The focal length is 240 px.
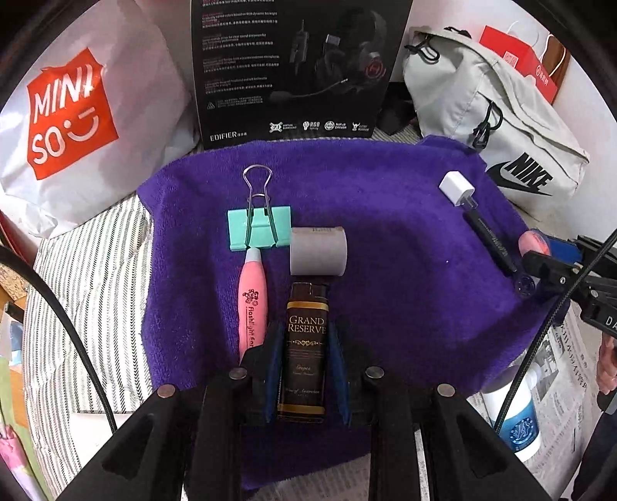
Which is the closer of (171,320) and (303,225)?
(171,320)

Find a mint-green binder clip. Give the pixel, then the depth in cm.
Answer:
[257, 227], 15.0 cm

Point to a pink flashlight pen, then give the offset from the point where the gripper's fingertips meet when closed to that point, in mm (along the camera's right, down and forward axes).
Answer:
(252, 297), offset (-29, -19, -4)

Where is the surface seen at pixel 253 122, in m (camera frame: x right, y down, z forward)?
(-0.054, -0.153, 0.210)

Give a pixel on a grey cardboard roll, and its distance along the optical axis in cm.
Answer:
(318, 251), 13.1 cm

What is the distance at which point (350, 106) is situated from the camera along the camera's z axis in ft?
0.73

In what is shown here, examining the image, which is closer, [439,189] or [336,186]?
[336,186]

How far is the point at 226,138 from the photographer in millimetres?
217

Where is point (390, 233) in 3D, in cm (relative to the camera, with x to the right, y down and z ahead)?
(6.8, -2.7, 17.8)

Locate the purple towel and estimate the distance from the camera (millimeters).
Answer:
(386, 270), 159 millimeters

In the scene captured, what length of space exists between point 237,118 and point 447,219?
23.2 cm

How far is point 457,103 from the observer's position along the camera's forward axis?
184mm

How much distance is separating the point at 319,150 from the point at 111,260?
0.20m

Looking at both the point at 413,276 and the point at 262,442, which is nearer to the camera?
the point at 262,442

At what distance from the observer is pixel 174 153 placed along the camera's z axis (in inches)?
7.64

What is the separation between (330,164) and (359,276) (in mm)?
104

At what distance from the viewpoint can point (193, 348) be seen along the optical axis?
0.10 meters

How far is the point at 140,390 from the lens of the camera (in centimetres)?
10.4

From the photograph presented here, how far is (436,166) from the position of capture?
21.7cm

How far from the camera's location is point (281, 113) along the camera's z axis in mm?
211

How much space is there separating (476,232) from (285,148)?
0.654ft
